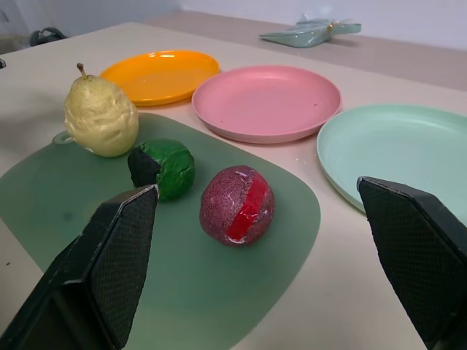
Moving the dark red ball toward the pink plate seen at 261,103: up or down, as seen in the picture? up
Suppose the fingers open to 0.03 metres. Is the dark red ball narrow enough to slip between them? no
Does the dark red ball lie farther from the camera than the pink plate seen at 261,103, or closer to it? closer
